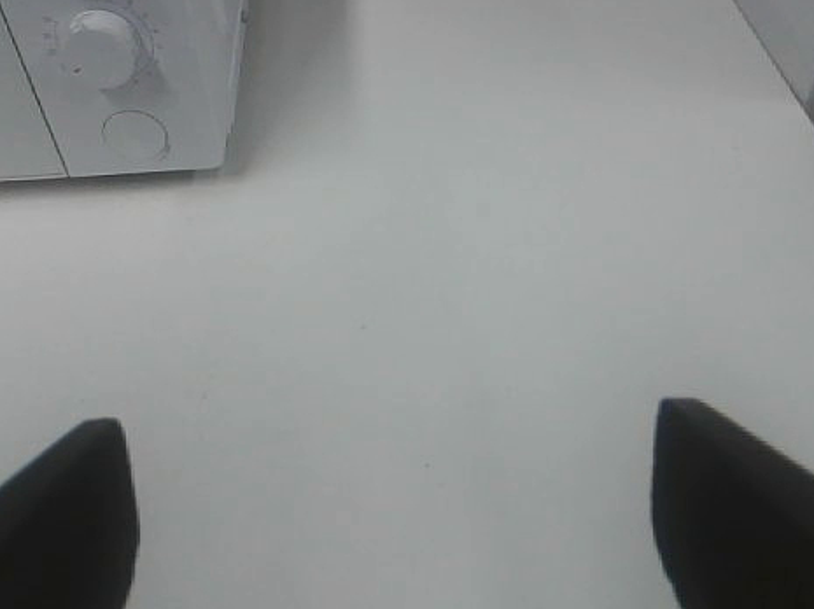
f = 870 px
1. Please find the distance between the microwave at (34, 11) and the gripper's fingertips. Measure in millimeters.
397
